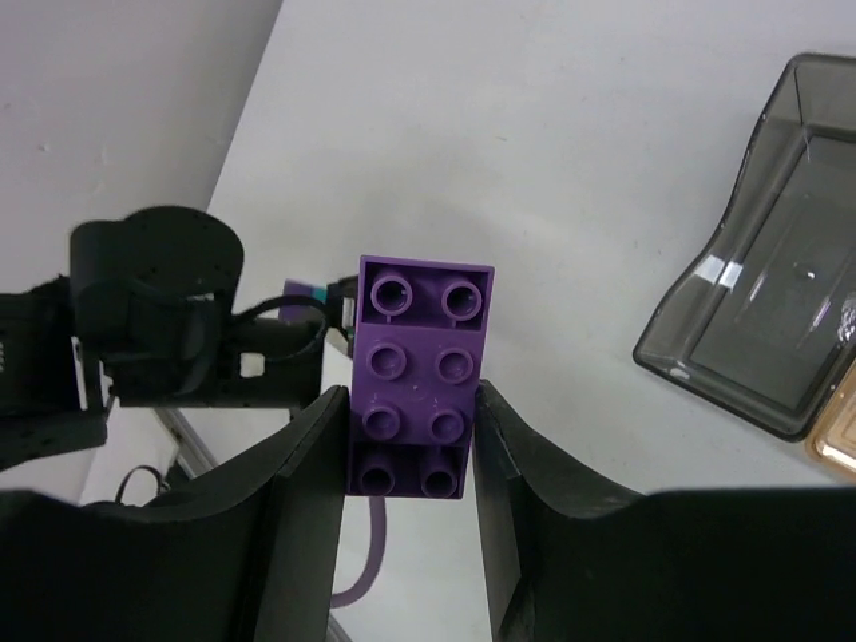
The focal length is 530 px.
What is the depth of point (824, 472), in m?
0.260
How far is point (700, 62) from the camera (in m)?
0.319
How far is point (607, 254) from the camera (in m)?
0.342
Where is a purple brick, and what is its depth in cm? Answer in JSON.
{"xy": [420, 308], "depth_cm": 12.7}
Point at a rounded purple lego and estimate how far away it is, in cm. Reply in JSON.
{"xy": [456, 364], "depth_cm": 12.9}
